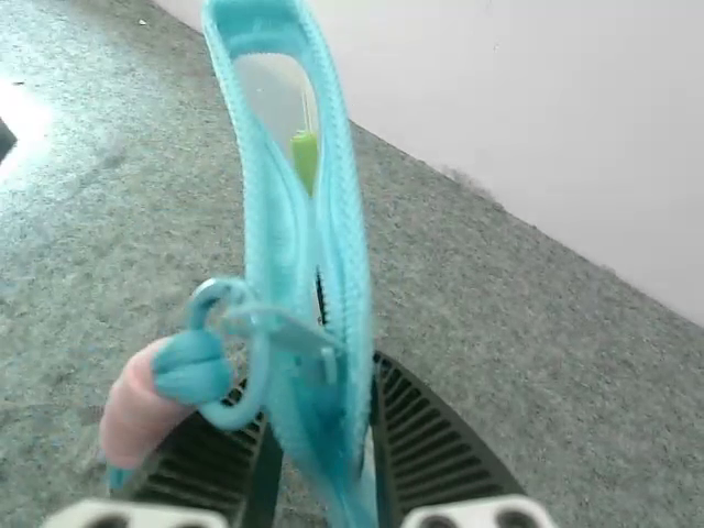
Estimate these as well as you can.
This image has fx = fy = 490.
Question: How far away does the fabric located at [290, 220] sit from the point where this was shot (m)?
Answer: 0.111m

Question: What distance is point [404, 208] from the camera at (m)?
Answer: 0.372m

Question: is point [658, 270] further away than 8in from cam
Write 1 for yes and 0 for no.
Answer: 1

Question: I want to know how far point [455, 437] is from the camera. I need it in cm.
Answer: 9.5cm

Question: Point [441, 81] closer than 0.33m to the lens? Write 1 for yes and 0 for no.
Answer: 0

